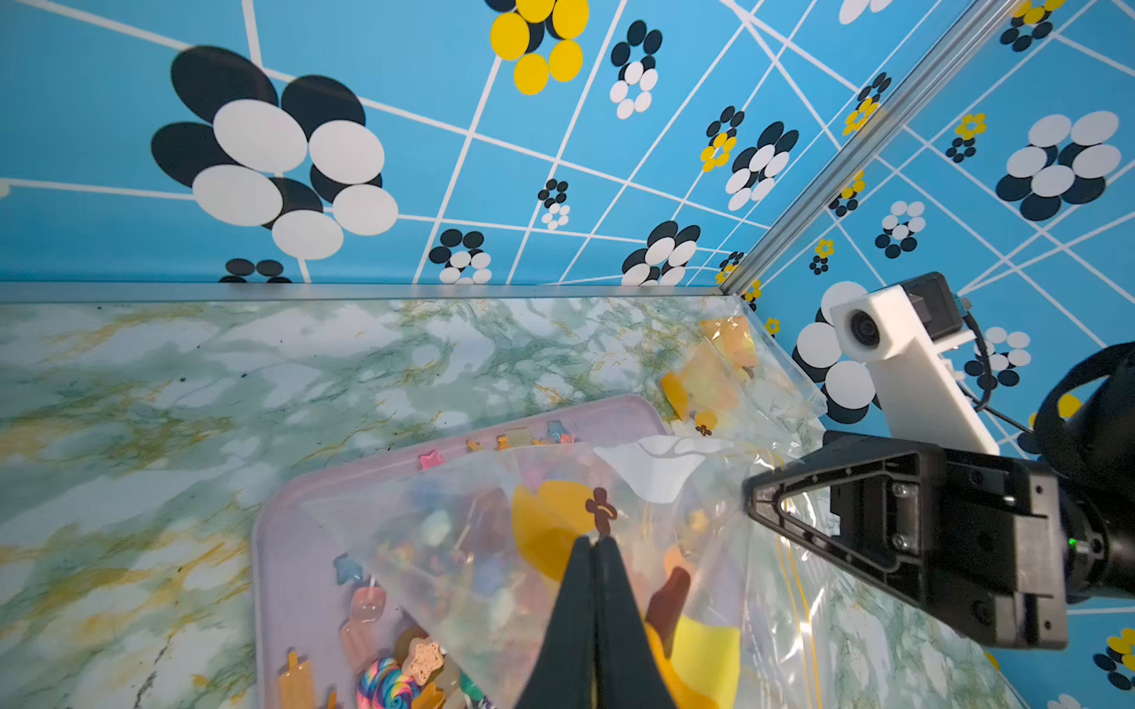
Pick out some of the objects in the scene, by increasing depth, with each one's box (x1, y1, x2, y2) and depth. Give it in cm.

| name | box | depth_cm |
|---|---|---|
| pink plastic tray | [252, 395, 667, 709] | 25.6 |
| pink candy charm | [349, 586, 387, 623] | 26.9 |
| blue star charm | [333, 554, 364, 586] | 27.7 |

